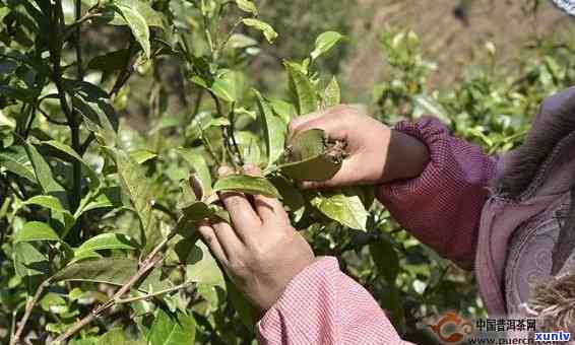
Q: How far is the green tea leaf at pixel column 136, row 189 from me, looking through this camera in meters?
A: 1.39 metres
